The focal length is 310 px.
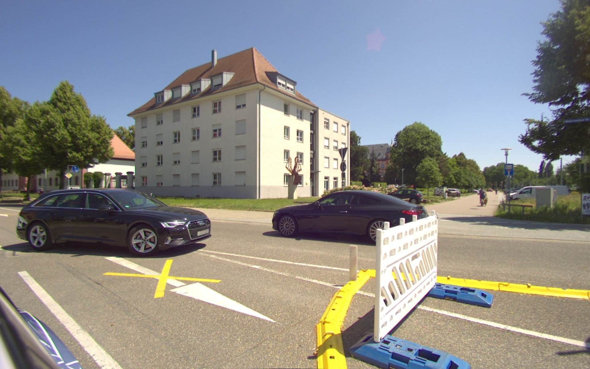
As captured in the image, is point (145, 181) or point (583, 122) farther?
point (145, 181)

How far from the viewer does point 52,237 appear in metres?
7.03

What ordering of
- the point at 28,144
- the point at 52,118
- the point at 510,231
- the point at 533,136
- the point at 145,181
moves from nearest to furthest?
the point at 510,231
the point at 533,136
the point at 52,118
the point at 28,144
the point at 145,181

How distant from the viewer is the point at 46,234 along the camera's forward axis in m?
7.04

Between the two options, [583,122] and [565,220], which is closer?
[565,220]

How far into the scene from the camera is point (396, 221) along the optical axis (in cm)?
767

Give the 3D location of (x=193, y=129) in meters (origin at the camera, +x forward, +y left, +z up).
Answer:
(37.39, 11.82, 6.33)

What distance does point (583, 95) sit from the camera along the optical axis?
591 inches

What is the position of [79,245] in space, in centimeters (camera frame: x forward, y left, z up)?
(697, 481, -138)

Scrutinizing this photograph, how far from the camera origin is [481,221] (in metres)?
6.86

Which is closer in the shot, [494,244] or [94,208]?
[94,208]

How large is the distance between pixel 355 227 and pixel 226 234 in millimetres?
4361

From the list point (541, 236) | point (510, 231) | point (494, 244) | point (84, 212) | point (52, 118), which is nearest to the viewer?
point (84, 212)

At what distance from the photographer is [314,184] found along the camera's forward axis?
139ft

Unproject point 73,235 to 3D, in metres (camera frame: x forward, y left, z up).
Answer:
(6.88, 4.87, -1.13)

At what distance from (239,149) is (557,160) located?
25964 mm

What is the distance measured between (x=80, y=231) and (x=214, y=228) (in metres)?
2.92

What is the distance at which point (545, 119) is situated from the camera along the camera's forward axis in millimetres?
15790

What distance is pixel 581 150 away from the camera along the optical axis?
51.0 ft

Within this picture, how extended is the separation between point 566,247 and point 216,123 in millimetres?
32495

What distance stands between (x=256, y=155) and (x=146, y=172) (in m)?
20.2

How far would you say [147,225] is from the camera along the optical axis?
6.48 m

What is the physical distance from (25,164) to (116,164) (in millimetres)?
27431
